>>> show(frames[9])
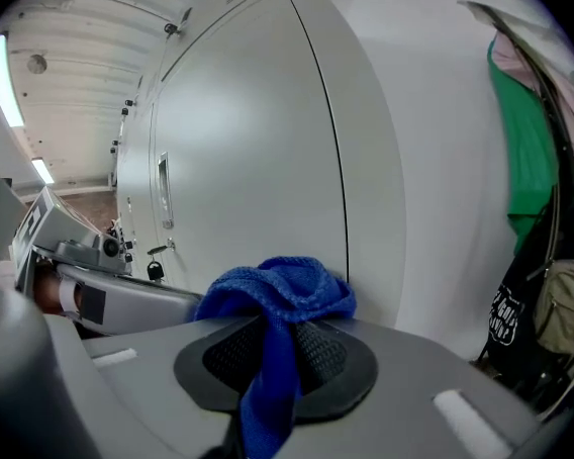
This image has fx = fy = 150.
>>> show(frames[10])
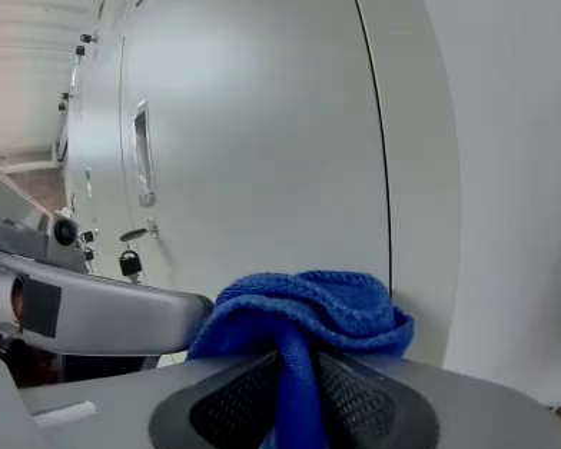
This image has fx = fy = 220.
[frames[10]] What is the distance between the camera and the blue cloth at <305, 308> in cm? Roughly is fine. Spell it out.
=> nine centimetres
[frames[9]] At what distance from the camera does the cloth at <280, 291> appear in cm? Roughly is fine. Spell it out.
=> nine centimetres
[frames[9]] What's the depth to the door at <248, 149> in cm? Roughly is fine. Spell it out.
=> ten centimetres
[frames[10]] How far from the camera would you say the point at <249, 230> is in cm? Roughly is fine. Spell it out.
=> fourteen centimetres
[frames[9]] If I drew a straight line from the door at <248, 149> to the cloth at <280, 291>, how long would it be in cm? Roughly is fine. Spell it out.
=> ten centimetres
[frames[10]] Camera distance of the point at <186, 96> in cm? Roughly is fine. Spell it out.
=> fifteen centimetres
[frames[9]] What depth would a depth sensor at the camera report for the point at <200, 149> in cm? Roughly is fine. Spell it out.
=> thirteen centimetres
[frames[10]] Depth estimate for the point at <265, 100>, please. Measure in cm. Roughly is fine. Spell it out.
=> eleven centimetres
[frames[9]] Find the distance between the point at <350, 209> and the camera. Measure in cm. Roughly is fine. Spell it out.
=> eight centimetres
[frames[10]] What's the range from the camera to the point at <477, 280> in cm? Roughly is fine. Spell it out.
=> seven centimetres
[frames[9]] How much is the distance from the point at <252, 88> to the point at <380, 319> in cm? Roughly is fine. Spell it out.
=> eighteen centimetres
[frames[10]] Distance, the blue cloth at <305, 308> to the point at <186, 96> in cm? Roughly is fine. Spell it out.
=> seventeen centimetres
